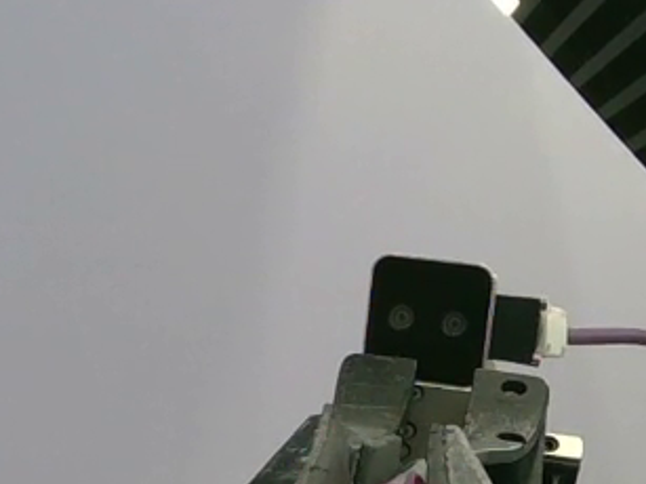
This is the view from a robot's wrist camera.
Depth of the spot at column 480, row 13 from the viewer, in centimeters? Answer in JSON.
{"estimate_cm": 88.4}
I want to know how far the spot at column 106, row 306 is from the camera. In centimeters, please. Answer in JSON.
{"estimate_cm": 79.5}
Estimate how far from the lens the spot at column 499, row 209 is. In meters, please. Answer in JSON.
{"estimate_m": 0.847}
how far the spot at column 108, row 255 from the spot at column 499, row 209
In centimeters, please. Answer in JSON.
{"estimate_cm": 35.3}
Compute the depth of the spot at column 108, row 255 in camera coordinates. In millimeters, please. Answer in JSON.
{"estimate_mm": 803}
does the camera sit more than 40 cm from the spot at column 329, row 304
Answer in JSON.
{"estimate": true}
